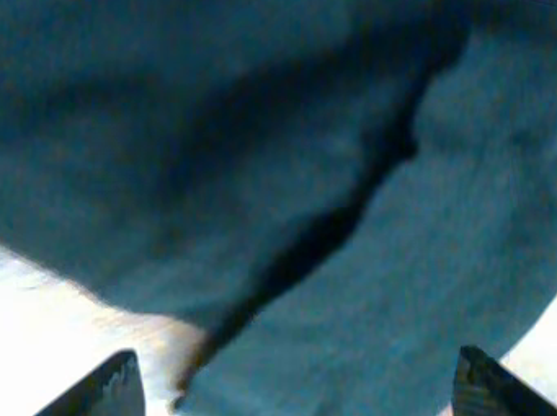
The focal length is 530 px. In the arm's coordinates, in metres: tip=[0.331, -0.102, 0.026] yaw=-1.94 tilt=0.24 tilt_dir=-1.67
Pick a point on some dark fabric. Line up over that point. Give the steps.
Dark fabric: pixel (306, 111)
Going straight down, the gripper lands at: (263, 272)
Error right in the image ≈ 0.010 m
Error up in the image ≈ 0.039 m
Image right, in the arm's axes = (cos(yaw), sin(yaw)) = (cos(-1.94), sin(-1.94)) = (-0.361, -0.933)
Image up, in the arm's axes = (-sin(yaw), cos(yaw)) = (0.933, -0.361)
Move = error right * image right + error up * image up = 0.010 * (-0.361, -0.933) + 0.039 * (0.933, -0.361) = (0.033, -0.023) m
Goal = tip + move = (0.331, -0.102) + (0.033, -0.023) = (0.364, -0.125) m
Length of the move = sqrt(0.033^2 + (-0.023)^2) = 0.040 m
Lined up to begin with (within 0.02 m)? 0.040 >= 0.02, so no
